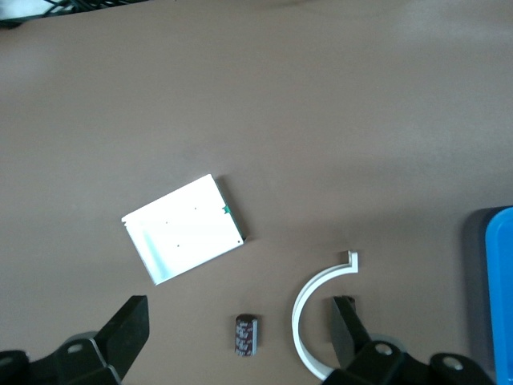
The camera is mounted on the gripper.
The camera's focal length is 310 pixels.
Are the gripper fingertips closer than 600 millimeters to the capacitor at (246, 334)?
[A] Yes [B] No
A
